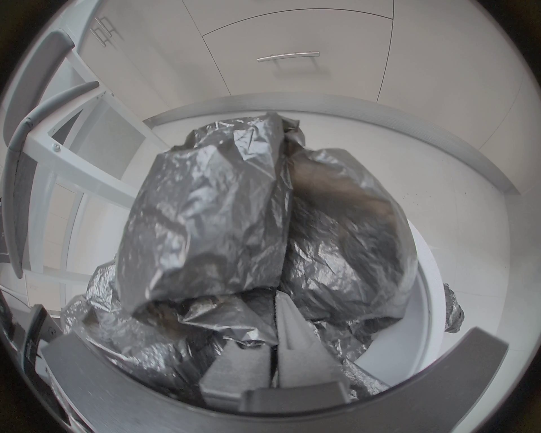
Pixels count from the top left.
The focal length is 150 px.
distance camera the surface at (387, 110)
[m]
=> I'd estimate 0.292 metres.
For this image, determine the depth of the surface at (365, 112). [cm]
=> About 34.9 centimetres.
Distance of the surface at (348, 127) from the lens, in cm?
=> About 39.0 centimetres.
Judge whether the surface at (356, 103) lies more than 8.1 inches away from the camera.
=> yep
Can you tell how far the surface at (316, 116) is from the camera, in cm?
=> Looks like 43.3 centimetres.
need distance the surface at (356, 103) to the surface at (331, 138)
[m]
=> It comes to 0.137 metres.
